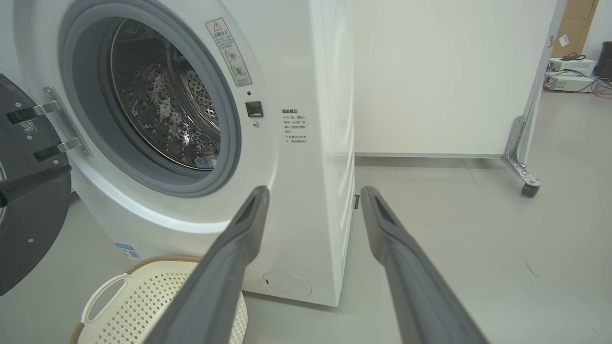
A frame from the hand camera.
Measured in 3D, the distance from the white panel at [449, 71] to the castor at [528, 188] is fifty-one centimetres.
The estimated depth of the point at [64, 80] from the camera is thirty-nine centimetres.
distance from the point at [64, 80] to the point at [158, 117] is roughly thirty-three centimetres
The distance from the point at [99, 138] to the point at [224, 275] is fifty-six centimetres.
